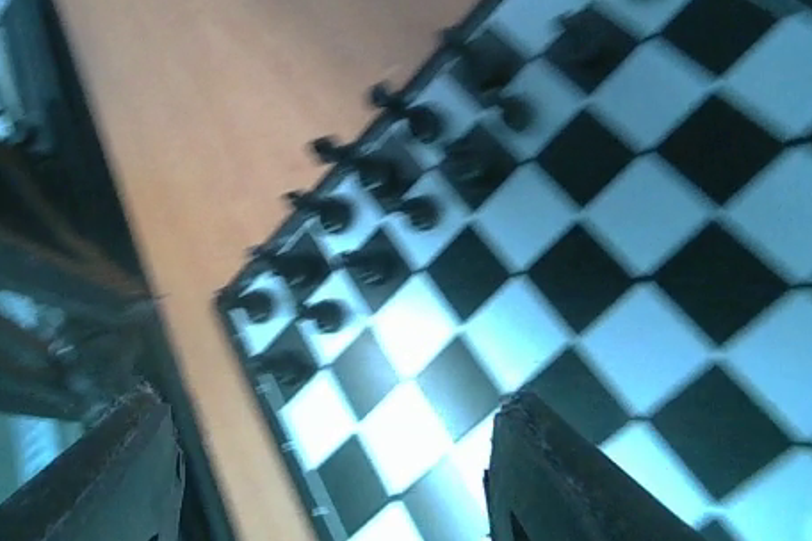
Q: how far the board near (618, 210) from gripper fingers
[A] 63 cm
[B] 10 cm
[C] 34 cm
[D] 18 cm
A: D
Q: Follow the gripper's pointing line: does it get within 3 cm of the black pawn near (421, 118)?
[A] Yes
[B] No
A: B
Q: Let me know the depth of the black pawn near (421, 118).
[A] 31 cm
[B] 16 cm
A: A
